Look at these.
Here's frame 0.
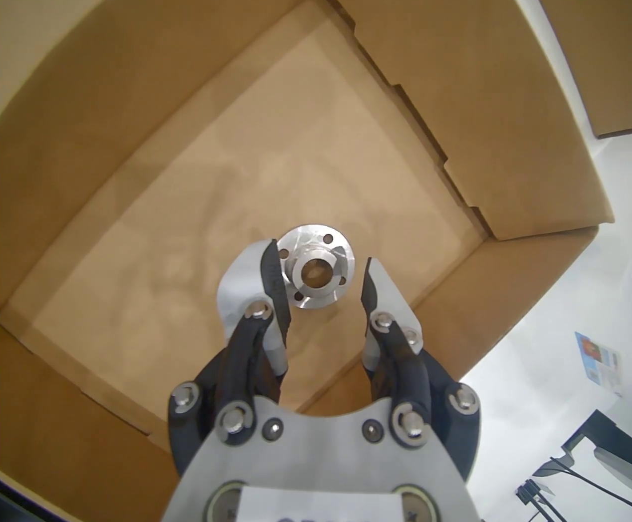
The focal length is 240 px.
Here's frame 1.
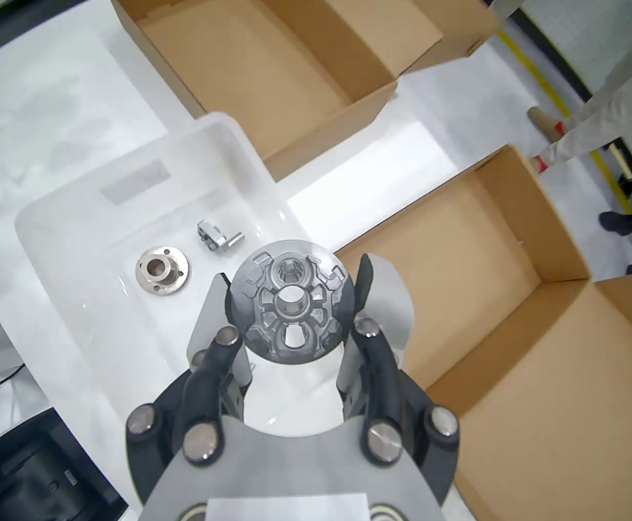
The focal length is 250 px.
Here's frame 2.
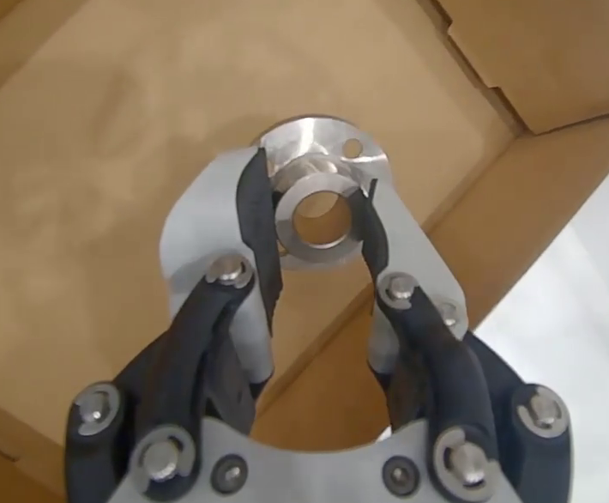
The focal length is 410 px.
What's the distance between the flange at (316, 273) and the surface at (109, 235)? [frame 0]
12.6 centimetres

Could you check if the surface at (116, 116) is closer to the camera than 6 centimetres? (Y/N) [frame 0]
N

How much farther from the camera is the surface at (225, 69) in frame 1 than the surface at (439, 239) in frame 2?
11.1 centimetres

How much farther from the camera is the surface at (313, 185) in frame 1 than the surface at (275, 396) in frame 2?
10.5 centimetres

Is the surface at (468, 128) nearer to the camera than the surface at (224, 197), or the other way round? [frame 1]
The surface at (224, 197)

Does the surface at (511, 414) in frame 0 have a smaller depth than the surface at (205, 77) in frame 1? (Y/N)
Y

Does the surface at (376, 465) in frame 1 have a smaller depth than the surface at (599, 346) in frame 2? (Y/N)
Y

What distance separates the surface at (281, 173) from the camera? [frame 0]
14.7 centimetres

